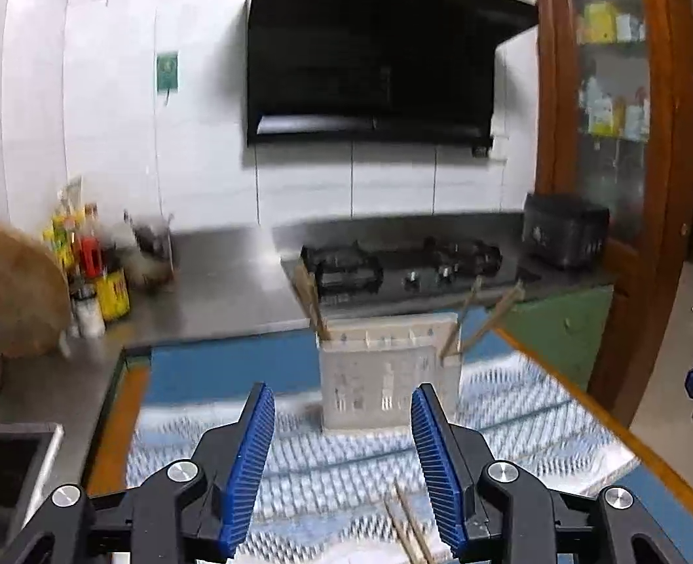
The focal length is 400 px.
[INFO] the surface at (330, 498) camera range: 42.7 cm
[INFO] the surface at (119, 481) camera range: 41.7 cm
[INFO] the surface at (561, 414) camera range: 54.6 cm
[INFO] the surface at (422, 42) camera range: 118.4 cm
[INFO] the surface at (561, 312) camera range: 116.5 cm
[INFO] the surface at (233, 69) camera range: 113.7 cm
